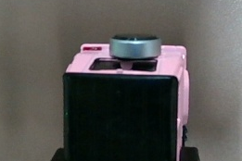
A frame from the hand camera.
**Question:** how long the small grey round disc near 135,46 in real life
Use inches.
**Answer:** 0.8 inches, roughly.

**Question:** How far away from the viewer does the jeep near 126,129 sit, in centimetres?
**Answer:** I'd estimate 12.9 centimetres.

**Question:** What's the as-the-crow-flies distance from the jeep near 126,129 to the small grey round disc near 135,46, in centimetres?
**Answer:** I'd say 3.2 centimetres.

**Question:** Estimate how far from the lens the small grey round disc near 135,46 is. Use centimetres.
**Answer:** 14.1 centimetres, roughly.

